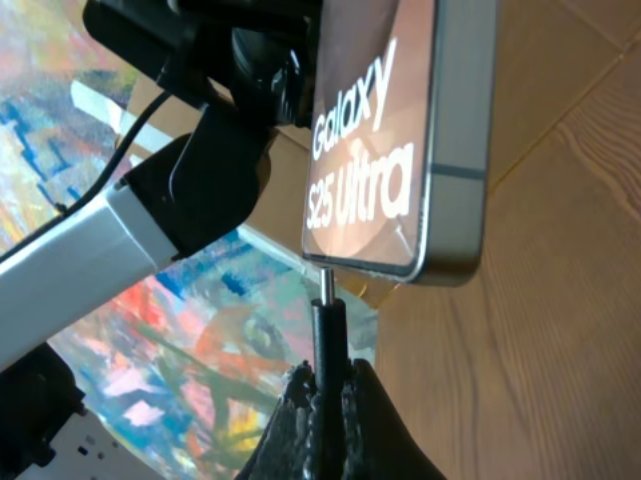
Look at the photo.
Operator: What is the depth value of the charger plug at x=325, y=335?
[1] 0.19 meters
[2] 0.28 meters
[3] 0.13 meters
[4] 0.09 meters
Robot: [4]
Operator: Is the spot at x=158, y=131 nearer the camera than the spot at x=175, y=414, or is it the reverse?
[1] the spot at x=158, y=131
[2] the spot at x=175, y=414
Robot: [1]
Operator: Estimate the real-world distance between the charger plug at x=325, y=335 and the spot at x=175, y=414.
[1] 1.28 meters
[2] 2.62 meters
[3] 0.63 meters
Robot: [1]
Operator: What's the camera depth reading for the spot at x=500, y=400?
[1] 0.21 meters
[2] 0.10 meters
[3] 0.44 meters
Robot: [3]
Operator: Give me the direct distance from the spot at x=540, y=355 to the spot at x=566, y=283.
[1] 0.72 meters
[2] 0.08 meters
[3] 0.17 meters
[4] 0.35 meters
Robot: [2]
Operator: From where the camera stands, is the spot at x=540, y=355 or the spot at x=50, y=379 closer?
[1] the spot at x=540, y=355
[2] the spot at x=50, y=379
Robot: [2]
